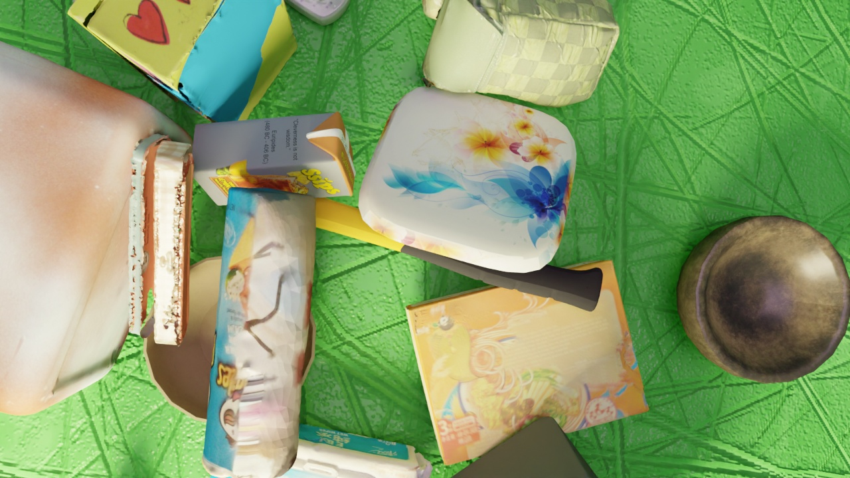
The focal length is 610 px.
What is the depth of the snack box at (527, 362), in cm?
58.3
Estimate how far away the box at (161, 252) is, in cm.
47.9
